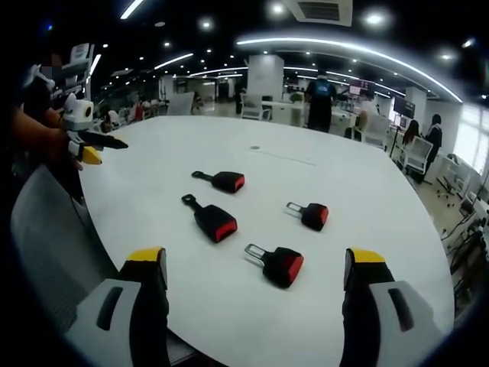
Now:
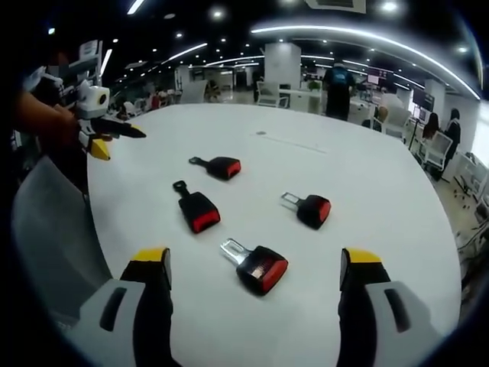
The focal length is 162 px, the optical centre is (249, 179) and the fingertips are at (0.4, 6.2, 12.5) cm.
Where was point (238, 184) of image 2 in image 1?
[243, 196]
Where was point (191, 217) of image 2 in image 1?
[211, 228]
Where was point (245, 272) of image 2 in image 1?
[271, 269]
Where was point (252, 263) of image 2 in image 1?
[275, 262]
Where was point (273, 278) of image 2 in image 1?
[295, 272]
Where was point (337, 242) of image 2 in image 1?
[337, 240]
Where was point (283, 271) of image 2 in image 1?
[300, 265]
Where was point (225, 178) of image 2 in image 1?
[232, 191]
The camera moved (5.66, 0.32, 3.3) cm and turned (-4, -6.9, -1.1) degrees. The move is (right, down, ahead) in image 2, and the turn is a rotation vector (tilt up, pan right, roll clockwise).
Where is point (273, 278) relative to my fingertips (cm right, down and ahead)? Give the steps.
In image 1: (295, 272)
Lens distortion: too large to triangulate
Depth by eye ≈ 15.5 cm
Right of the camera ≈ 2.8 cm
Down from the camera ≈ 11.1 cm
Offset = (right, down, depth) - fingertips = (2.8, 11.1, 15.5) - (0.4, 6.2, 12.5) = (2.4, 4.9, 3.0) cm
Between the fingers? no
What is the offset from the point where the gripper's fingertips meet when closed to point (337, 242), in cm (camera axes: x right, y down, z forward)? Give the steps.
In image 1: (337, 240)
Lens distortion: too large to triangulate
Depth by eye ≈ 21.0 cm
Right of the camera ≈ 13.6 cm
Down from the camera ≈ 9.8 cm
Offset = (right, down, depth) - fingertips = (13.6, 9.8, 21.0) - (0.4, 6.2, 12.5) = (13.2, 3.6, 8.5) cm
Between the fingers? no
